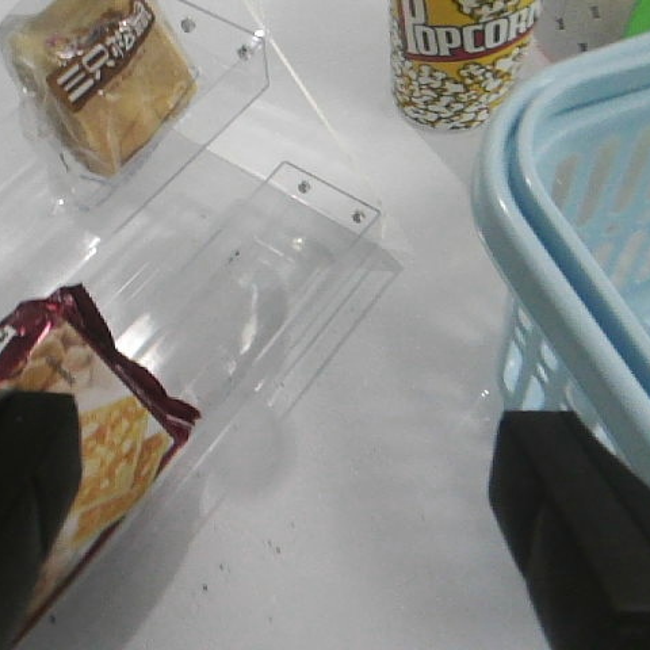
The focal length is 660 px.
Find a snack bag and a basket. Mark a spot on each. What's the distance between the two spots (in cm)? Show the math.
Snack bag: at (100, 68), depth ≈ 29.9 cm
Basket: at (600, 186), depth ≈ 29.4 cm
Offset in the image plane ≈ 22.8 cm
Depth offset = 29.9 − 29.4 = 0.5 cm
Distance = √(offset in the image plane² + depth offset²) = √(22.8² + 0.5²) = 22.8 cm
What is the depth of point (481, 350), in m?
0.40
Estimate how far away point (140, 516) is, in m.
0.36
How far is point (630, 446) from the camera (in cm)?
18.8
